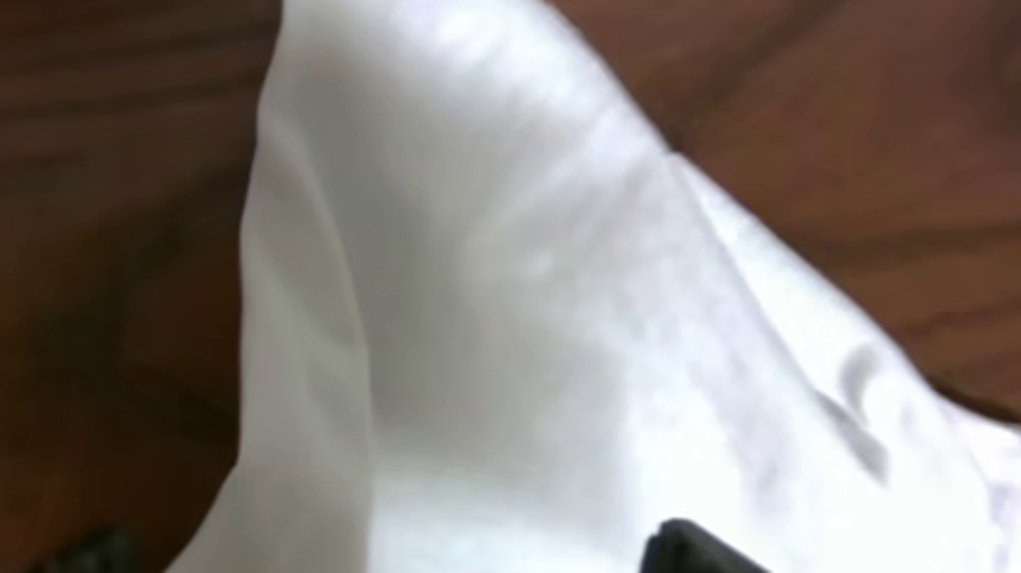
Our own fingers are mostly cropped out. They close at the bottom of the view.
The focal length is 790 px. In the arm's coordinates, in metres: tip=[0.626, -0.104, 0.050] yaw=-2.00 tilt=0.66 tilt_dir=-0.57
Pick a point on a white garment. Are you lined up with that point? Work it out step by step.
White garment: pixel (560, 366)
Spot straight below the gripper: (364, 527)
Error right in the picture ≈ 0.033 m
Error up in the picture ≈ 0.027 m
Picture right, in the arm's axes = (cos(yaw), sin(yaw)) = (cos(-2.00), sin(-2.00)) = (-0.416, -0.909)
Picture up, in the arm's axes = (-sin(yaw), cos(yaw)) = (0.909, -0.416)
Move = error right * picture right + error up * picture up = 0.033 * (-0.416, -0.909) + 0.027 * (0.909, -0.416) = (0.011, -0.041) m
Target = tip + move = (0.626, -0.104) + (0.011, -0.041) = (0.637, -0.145) m
Distance to move = sqrt(0.011^2 + (-0.041)^2) = 0.042 m
Lined up (within 0.02 m)? 0.042 >= 0.02, so no
